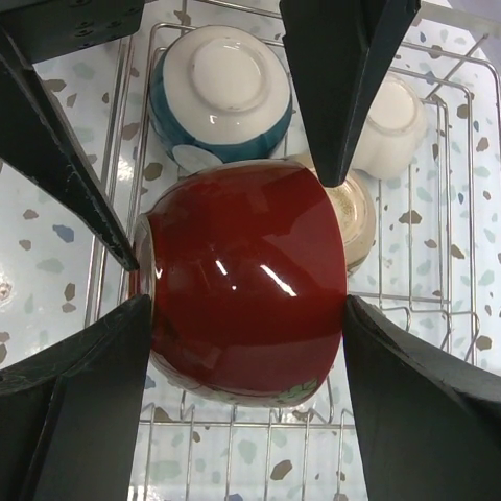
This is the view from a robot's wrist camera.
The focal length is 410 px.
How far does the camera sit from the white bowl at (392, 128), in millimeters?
333 mm
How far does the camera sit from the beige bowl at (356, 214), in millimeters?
286 mm
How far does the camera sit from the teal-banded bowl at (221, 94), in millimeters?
280 mm
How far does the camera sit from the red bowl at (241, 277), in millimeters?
139 mm
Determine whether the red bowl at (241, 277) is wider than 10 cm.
no
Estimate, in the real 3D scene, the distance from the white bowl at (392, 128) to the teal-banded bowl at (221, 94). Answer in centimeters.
14.6 cm
